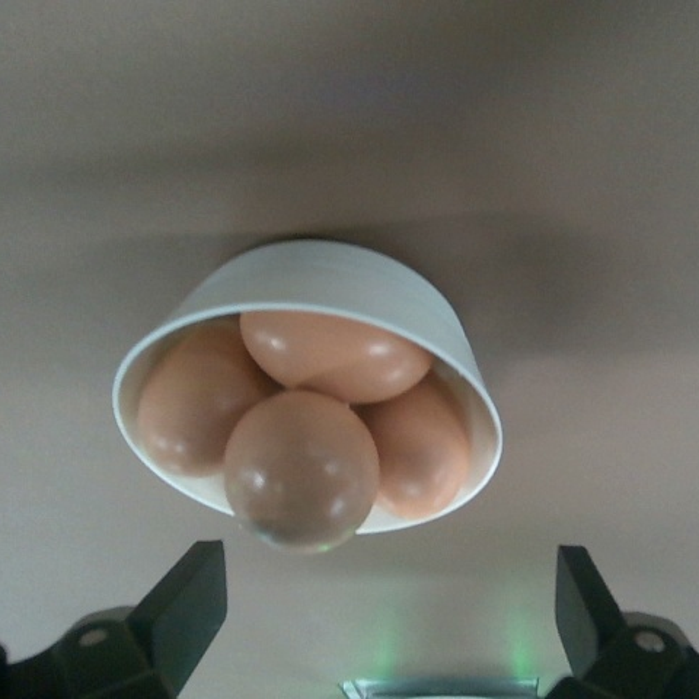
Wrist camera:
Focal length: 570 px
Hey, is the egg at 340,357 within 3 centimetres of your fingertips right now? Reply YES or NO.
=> NO
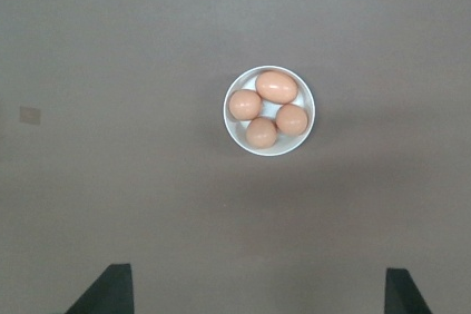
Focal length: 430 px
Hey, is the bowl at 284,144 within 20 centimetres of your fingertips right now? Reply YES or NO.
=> NO
